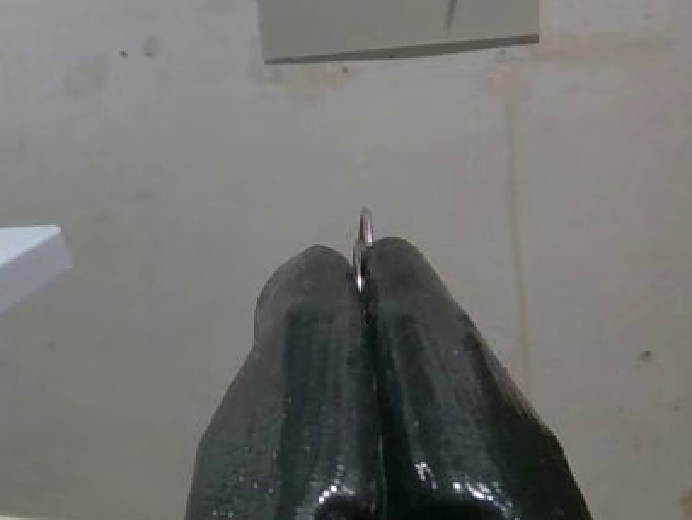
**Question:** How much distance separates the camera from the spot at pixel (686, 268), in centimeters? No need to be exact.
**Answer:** Depth: 76 cm.

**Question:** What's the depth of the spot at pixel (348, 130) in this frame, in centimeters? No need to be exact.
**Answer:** The spot at pixel (348, 130) sits about 78 cm away.

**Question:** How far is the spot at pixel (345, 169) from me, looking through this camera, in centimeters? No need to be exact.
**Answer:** Approximately 80 cm.

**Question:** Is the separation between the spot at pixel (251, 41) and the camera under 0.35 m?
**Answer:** no

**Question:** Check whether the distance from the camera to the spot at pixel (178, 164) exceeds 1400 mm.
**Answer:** no

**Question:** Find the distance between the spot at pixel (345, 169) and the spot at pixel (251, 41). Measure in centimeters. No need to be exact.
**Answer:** The distance is about 18 cm.

